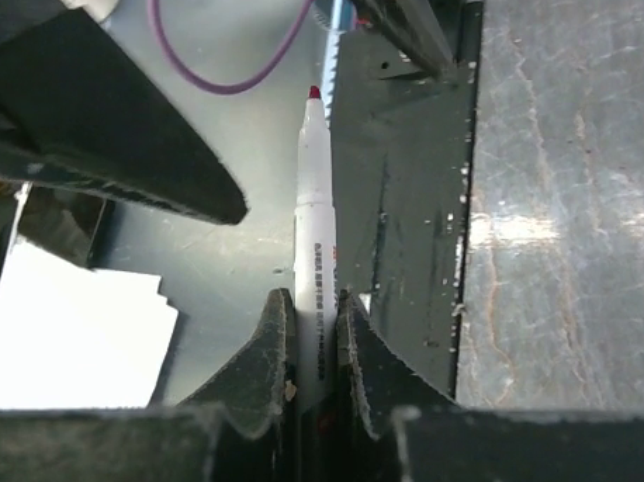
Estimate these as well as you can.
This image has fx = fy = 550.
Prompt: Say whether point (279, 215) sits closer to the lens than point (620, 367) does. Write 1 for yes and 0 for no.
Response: 0

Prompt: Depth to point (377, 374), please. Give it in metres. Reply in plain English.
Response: Looking through the camera, point (377, 374) is about 0.091 metres away.

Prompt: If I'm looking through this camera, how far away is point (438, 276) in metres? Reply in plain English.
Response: Point (438, 276) sits 0.351 metres from the camera.

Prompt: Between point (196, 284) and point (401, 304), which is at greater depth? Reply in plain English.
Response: Of point (196, 284) and point (401, 304), the more distant from the viewpoint is point (196, 284).

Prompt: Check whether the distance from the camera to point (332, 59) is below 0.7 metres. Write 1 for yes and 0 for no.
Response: 1

